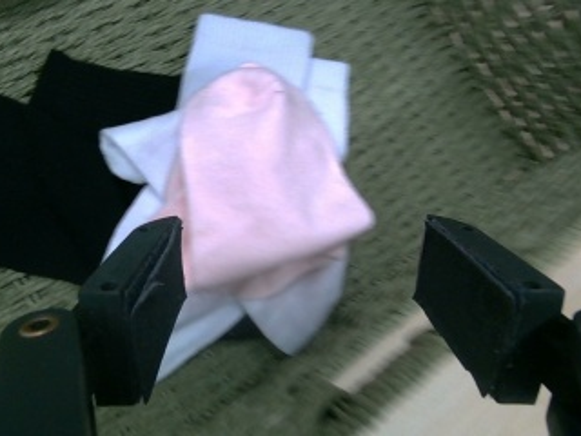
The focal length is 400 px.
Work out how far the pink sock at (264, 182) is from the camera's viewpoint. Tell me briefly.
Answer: The depth of the pink sock at (264, 182) is 16.9cm.
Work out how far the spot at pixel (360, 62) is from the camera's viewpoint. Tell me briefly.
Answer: The depth of the spot at pixel (360, 62) is 27.1cm.
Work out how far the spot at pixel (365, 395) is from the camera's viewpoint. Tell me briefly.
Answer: The depth of the spot at pixel (365, 395) is 11.8cm.
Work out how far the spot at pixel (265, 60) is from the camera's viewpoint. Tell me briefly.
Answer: The depth of the spot at pixel (265, 60) is 23.1cm.
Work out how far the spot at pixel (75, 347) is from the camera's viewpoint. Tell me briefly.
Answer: The depth of the spot at pixel (75, 347) is 5.8cm.
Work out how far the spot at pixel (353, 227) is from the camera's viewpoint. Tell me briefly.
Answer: The depth of the spot at pixel (353, 227) is 16.9cm.
